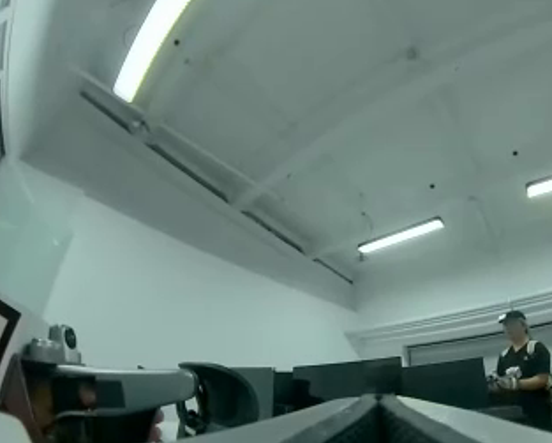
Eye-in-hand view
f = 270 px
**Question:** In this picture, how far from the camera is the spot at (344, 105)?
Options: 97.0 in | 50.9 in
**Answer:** 97.0 in

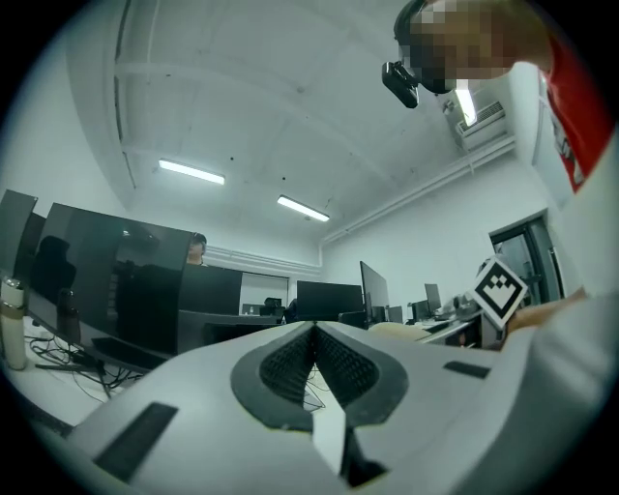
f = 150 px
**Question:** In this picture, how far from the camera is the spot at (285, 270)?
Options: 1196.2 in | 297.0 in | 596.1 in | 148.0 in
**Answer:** 148.0 in

